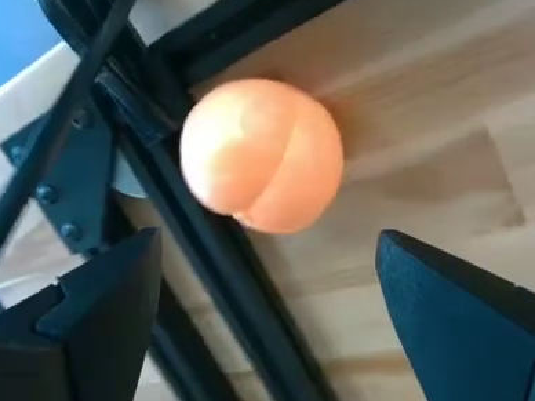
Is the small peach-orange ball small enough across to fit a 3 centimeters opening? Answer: no
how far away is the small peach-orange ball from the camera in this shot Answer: 13.5 centimeters
